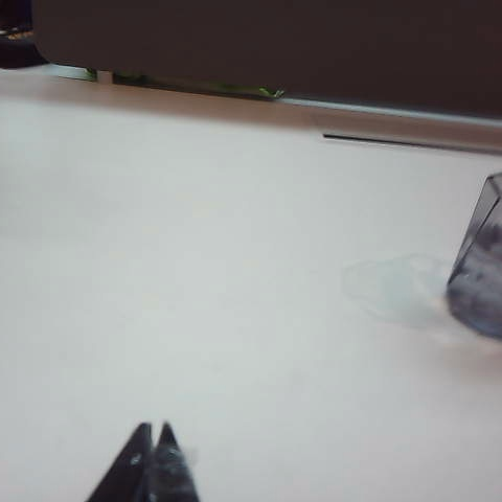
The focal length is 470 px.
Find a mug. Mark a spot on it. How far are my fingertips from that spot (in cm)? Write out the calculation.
Where the fingertips would meet: at (154, 442), depth ≈ 9.5 cm
Mug: at (495, 260), depth ≈ 31.8 cm
Forward = object depth − fingertip depth = 31.8 − 9.5 = 22.3 cm
Right of the fingertips ≈ 20.5 cm
Down from the fingertips ≈ -3.2 cm
Total distance = √(forward² + right² + down²) = √(22.3² + 20.5² + (-3.2)²) = 30.5 cm
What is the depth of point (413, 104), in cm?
76.7
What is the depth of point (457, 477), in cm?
25.1
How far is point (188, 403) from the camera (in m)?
0.273
